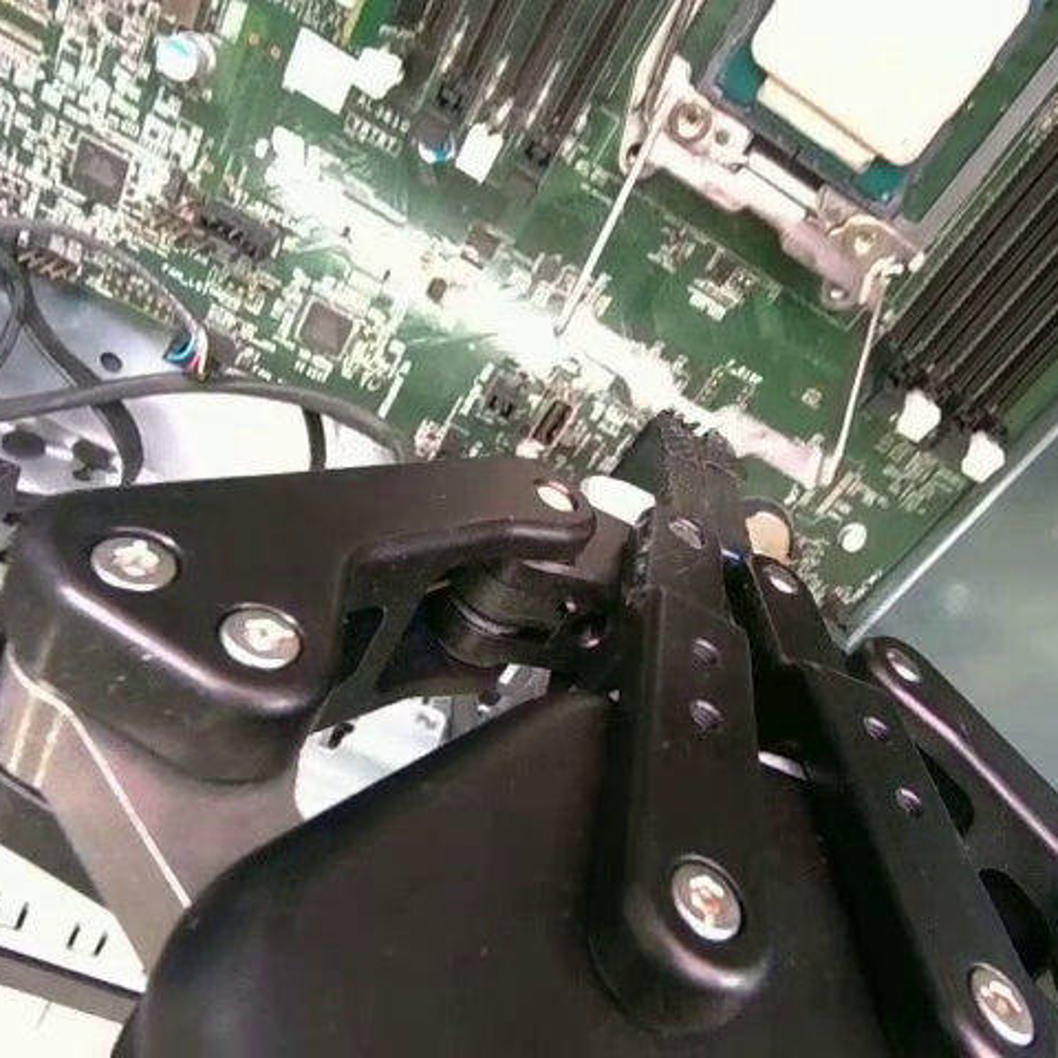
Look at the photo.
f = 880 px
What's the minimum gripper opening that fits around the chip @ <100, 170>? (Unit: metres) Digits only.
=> 0.012
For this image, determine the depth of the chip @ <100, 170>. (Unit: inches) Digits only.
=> 7.7
